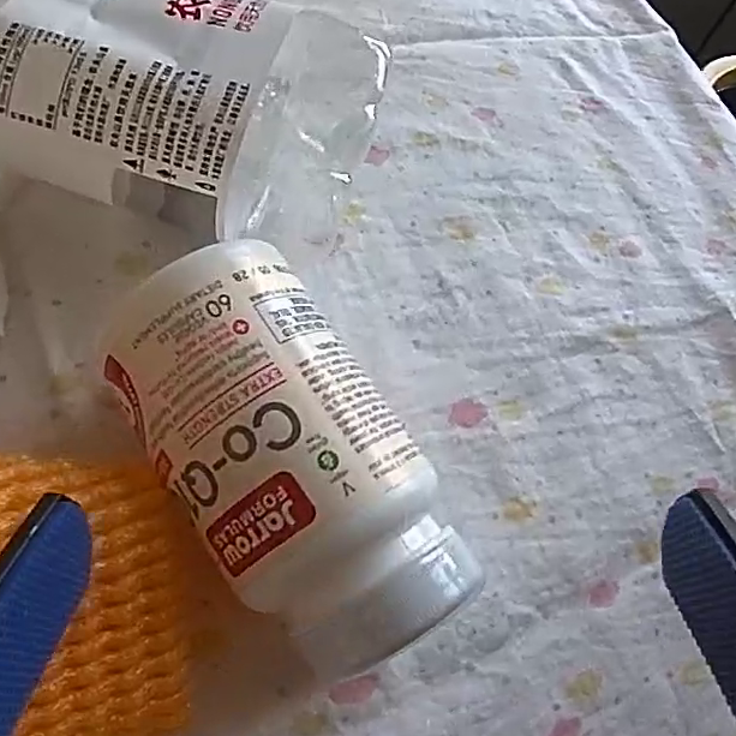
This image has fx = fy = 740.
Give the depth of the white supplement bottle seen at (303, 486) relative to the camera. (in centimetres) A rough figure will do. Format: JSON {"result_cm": 12}
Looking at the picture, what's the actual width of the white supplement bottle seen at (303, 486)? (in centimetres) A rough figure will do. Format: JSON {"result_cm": 4}
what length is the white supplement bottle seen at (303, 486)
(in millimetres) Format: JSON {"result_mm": 82}
